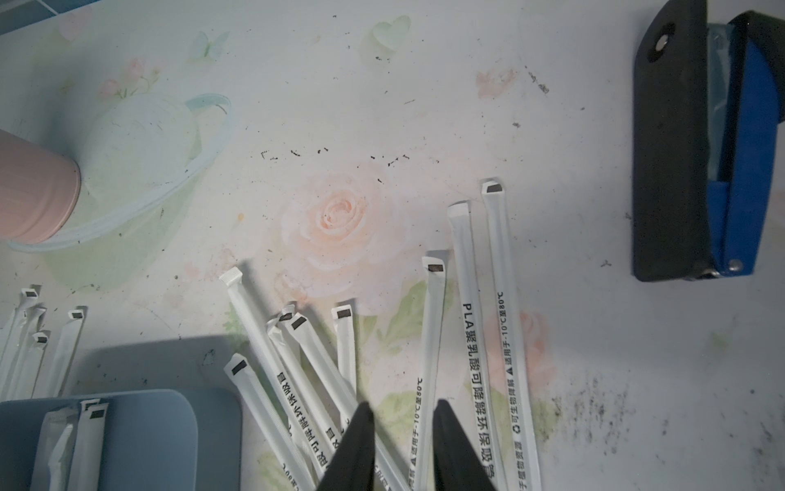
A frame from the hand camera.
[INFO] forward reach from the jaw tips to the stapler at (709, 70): 132 millimeters
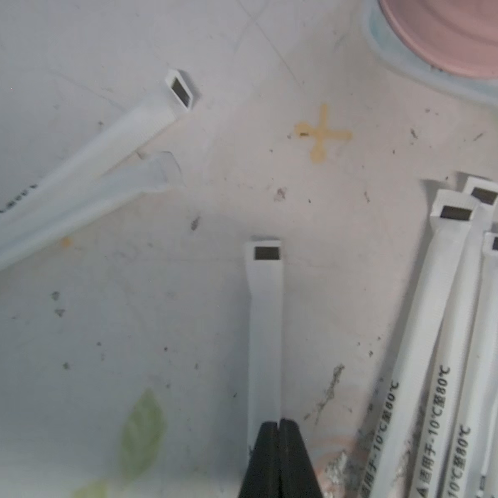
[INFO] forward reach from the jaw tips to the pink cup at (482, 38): 62 millimeters
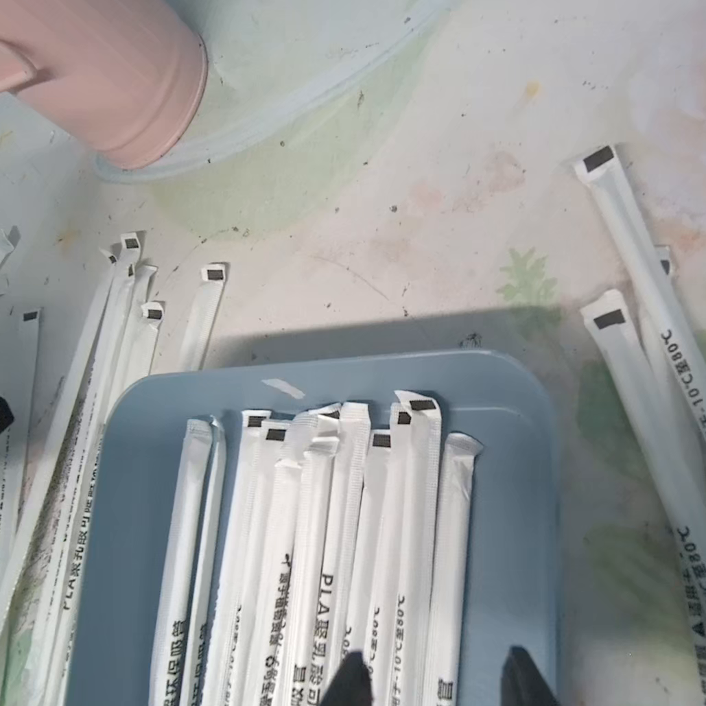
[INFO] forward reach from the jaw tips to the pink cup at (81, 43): 209 millimeters
